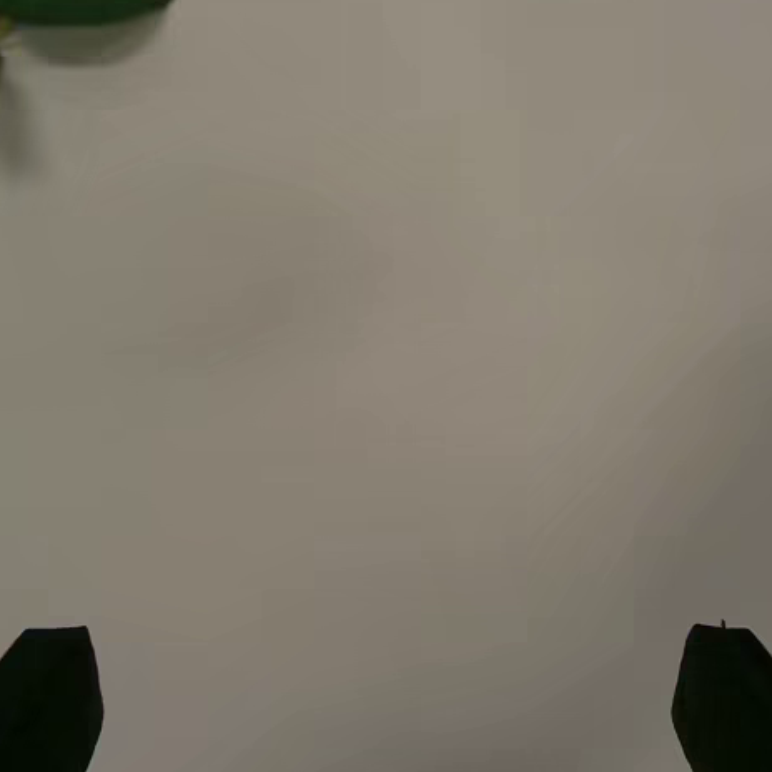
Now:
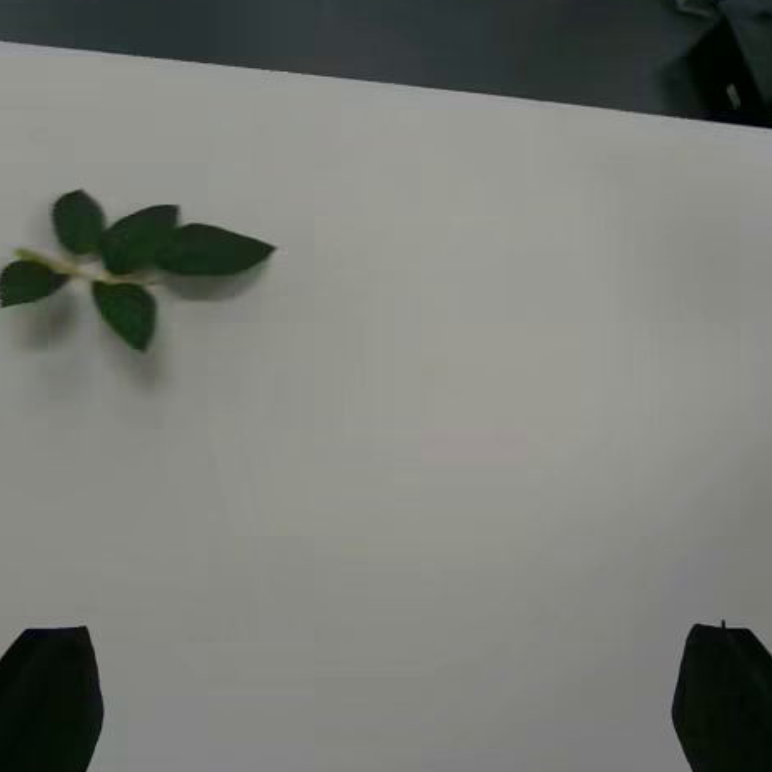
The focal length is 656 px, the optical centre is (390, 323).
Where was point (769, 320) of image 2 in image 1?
out of view
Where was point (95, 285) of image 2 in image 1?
out of view
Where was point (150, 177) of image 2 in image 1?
out of view
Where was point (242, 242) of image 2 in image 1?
out of view
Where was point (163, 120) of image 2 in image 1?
out of view
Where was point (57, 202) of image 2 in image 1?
out of view
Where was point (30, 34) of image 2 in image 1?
out of view
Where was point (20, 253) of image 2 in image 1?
out of view
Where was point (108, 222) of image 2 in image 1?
out of view
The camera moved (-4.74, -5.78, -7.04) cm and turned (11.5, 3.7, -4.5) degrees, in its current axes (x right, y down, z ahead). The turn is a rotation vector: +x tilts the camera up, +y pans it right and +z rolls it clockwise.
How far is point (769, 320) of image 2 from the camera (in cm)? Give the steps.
In image 1: out of view, so can't triangulate
Depth by eye ≈ 61.5 cm
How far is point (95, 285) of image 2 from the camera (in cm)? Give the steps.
In image 1: out of view, so can't triangulate
Depth by eye ≈ 33.8 cm
